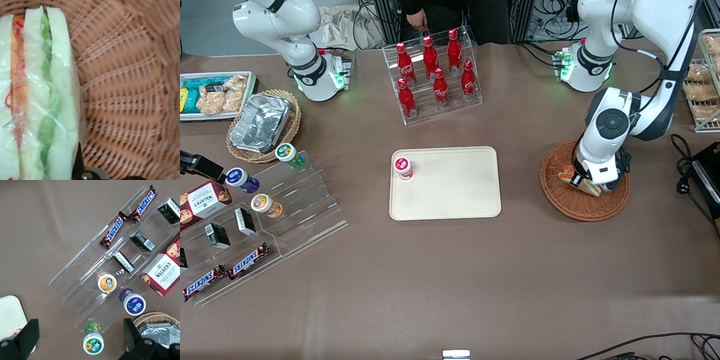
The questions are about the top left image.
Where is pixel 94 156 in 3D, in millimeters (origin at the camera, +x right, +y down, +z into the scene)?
(4, 54, 224)

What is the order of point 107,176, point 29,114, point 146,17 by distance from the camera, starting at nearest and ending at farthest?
1. point 29,114
2. point 107,176
3. point 146,17

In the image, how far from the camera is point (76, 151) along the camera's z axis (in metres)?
0.130

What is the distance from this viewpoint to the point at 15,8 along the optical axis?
20.7cm

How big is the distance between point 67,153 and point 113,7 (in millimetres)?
127

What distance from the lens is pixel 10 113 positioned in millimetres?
124

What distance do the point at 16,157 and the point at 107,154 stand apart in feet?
0.383

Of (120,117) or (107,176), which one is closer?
(107,176)

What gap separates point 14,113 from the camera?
124mm

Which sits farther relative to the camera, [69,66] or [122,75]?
[122,75]

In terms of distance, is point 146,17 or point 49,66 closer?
point 49,66

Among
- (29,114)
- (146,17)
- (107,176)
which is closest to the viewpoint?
(29,114)

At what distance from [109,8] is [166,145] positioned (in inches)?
4.58

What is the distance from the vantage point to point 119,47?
0.212 m

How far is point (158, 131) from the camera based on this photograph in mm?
221

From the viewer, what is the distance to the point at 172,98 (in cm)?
21.2

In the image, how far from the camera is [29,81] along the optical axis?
0.427 feet

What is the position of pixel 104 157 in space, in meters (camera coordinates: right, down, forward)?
(0.011, 0.054, 0.224)

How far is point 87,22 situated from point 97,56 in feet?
0.092

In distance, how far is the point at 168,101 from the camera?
0.215 meters

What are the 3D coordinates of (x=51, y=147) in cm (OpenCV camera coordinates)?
(-1.8, 2.6, 12.5)

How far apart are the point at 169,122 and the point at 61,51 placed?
11.6cm

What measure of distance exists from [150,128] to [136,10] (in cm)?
9.4
